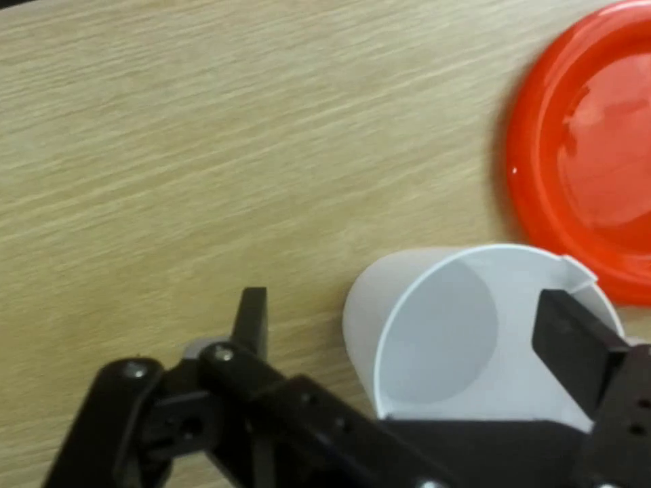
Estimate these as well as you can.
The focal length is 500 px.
**Question:** The spot at (x=630, y=59) — depth (cm)?
**Answer:** The image puts the spot at (x=630, y=59) at a depth of 22.5 centimeters.

**Question:** camera distance: the spot at (x=427, y=289) less than the spot at (x=610, y=356)?
**Answer:** No.

**Question:** what is the distance from camera to the spot at (x=22, y=401) minus the distance to the spot at (x=317, y=392)
Give it in cm.
**Answer:** With the spot at (x=317, y=392) set to zero depth, the spot at (x=22, y=401) sits at 10.9 centimeters.

**Question:** If I'm looking through this camera, how far away is the spot at (x=329, y=345) (cm)?
**Answer:** The range from the camera to the spot at (x=329, y=345) is 21.9 centimeters.

**Question:** Could you estimate how far the spot at (x=187, y=205) is from the camera (cm)?
**Answer:** The scene depth at the spot at (x=187, y=205) is 20.9 centimeters.

**Question:** Please give distance of the spot at (x=22, y=401) from the spot at (x=317, y=392). Give it in cm.
**Answer:** The direct distance between the spot at (x=22, y=401) and the spot at (x=317, y=392) works out to 17.0 centimeters.

